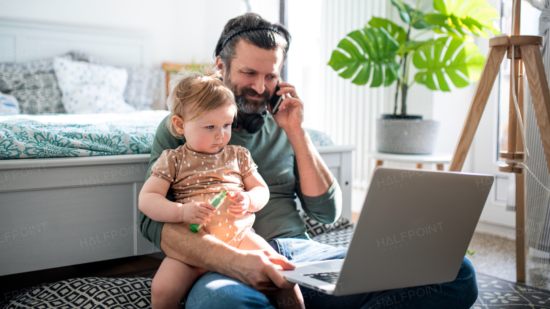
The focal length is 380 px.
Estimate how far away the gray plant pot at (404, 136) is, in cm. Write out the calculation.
Endpoints: (376, 135), (437, 137)
True span ~ 35.0 cm
Apparent span = sqrt((437 - 376)**2 + (137 - 135)**2) = 61 px
Depth = focal length * true span / apparent span = 380 * 35.0 / 61 = 218.0 cm
